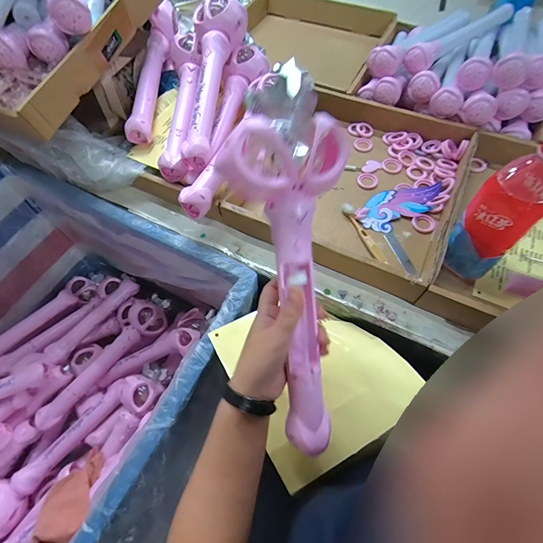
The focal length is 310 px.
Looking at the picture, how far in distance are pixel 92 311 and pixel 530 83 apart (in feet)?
3.561

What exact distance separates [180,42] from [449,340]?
0.728 m

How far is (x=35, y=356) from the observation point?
742 millimetres

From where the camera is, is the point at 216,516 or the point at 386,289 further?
the point at 386,289

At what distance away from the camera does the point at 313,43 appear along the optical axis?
931 millimetres

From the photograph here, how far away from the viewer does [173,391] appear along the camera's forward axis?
0.406 meters

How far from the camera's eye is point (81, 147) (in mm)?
546

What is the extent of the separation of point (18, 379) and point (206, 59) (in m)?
0.712

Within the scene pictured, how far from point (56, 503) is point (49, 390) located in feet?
0.824

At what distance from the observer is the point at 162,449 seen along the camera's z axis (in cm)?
38.8

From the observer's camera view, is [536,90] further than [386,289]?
Yes

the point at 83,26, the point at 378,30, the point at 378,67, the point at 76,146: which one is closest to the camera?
the point at 83,26

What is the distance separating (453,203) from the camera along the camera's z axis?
518 millimetres

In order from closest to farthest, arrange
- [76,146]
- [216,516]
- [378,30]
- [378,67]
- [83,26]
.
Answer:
[216,516] < [83,26] < [76,146] < [378,67] < [378,30]

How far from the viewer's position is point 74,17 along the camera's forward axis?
44.9 centimetres

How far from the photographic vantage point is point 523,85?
58.5cm

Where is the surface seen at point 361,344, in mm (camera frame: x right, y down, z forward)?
(124, 101, 431)

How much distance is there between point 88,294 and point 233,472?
78.2cm

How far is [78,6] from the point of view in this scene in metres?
0.449

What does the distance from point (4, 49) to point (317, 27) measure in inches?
29.81

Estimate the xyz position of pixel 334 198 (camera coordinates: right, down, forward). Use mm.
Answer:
(118, -137, 585)

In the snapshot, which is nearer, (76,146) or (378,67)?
(76,146)

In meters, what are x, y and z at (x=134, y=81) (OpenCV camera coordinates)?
(-0.280, -0.388, 0.637)
